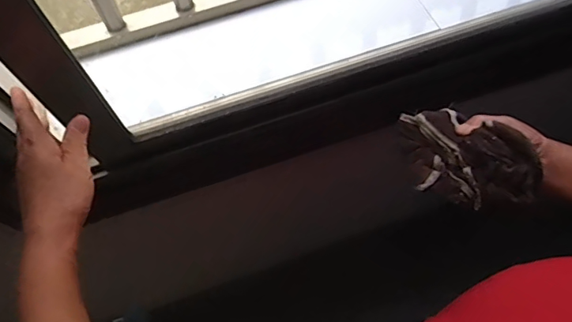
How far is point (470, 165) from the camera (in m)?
0.51
